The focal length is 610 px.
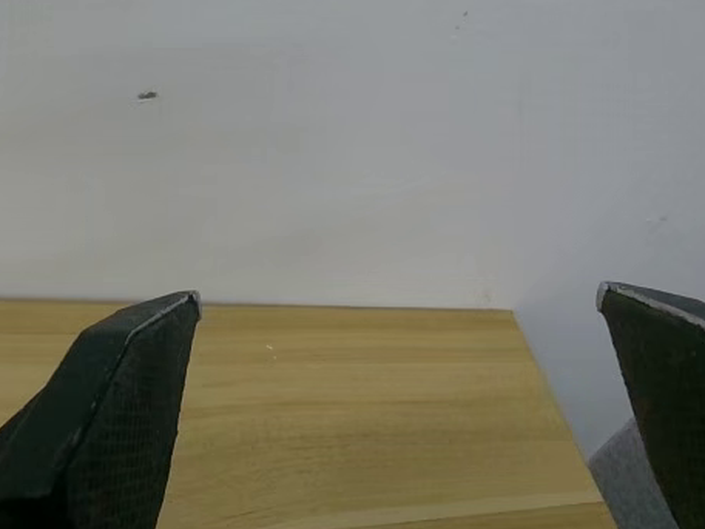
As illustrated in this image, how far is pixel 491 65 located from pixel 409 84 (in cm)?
3.3

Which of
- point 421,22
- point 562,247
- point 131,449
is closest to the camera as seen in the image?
point 131,449

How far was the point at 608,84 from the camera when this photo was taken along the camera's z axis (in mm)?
244

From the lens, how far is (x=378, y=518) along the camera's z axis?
0.23 m

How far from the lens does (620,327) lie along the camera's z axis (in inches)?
3.76

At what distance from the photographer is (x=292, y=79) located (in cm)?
22.3

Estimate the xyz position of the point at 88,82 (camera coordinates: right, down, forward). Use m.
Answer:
(-0.094, -0.065, 0.212)

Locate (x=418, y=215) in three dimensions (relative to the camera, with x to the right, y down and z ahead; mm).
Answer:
(31, -23, 285)

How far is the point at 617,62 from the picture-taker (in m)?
0.24

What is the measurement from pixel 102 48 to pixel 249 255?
4.36 inches

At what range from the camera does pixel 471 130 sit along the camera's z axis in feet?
0.83

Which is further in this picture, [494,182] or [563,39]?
[494,182]

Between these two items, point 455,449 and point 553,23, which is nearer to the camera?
point 553,23

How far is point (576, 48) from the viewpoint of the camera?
229 millimetres

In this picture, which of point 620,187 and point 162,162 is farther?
point 620,187

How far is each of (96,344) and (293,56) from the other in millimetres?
166

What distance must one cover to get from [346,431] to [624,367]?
0.18 m

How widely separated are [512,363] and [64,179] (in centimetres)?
22.8

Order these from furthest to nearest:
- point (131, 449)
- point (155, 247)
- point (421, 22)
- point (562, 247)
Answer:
point (562, 247)
point (155, 247)
point (421, 22)
point (131, 449)

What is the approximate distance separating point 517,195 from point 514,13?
0.309ft

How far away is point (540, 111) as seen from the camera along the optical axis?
25.2cm

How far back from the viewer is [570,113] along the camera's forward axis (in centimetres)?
25.4

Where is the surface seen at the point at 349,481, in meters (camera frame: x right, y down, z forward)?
(-0.001, 0.086, 0.241)
